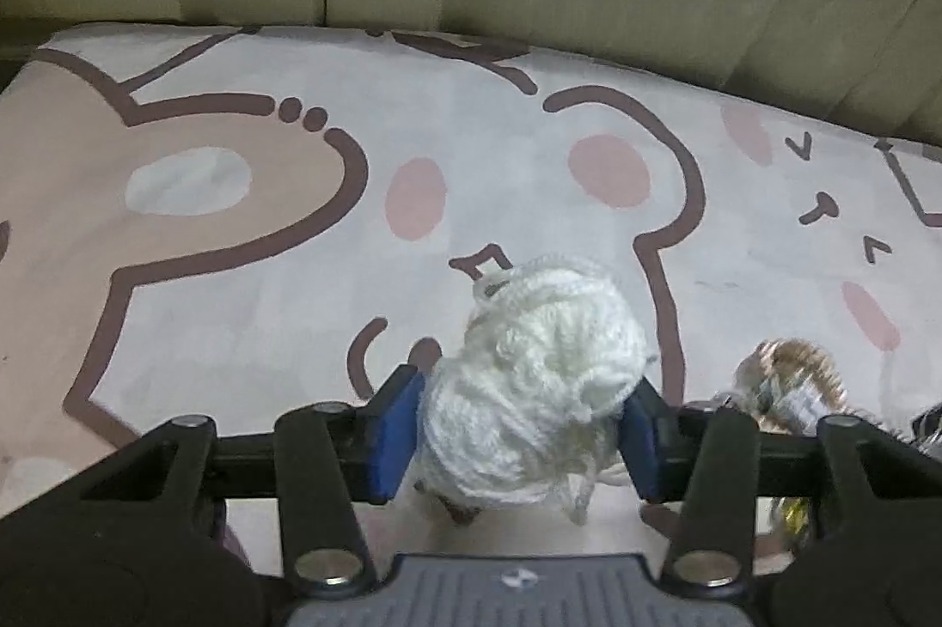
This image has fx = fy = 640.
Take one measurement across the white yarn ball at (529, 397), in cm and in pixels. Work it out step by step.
Actual span: about 5.8 cm
Edge pixels: (486, 505), (586, 260)
Span in pixels = sqrt((586 - 486)^2 + (505 - 260)^2) = 265 px
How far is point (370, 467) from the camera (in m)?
0.10
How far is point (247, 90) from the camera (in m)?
0.32
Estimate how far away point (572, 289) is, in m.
0.13
